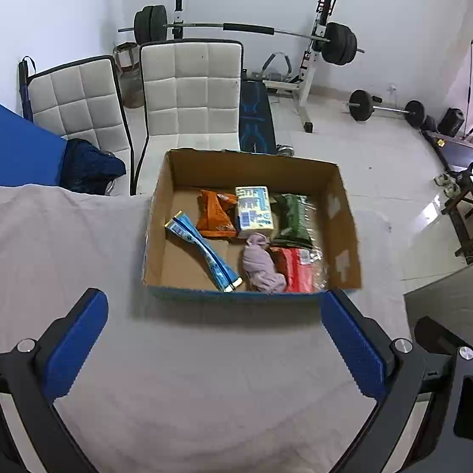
In this photo, the way the pale cloth at column 41, row 248 must go, left or right, to reach the yellow-blue tissue pack at column 254, row 209 is right.
With respect to the blue stick pack at column 203, row 250, the open cardboard box at column 343, row 197 is positioned to the right in the frame.
In the photo, the green bag at column 292, row 218 appears, relative to the blue stick pack at column 203, row 250, more to the right.
To reach the pale cloth at column 41, row 248, the lilac sock would have to move horizontally in the image, toward the left.
Carrying the green bag at column 292, row 218 to the orange bag at column 215, row 214 means a horizontal move to the left in the frame.
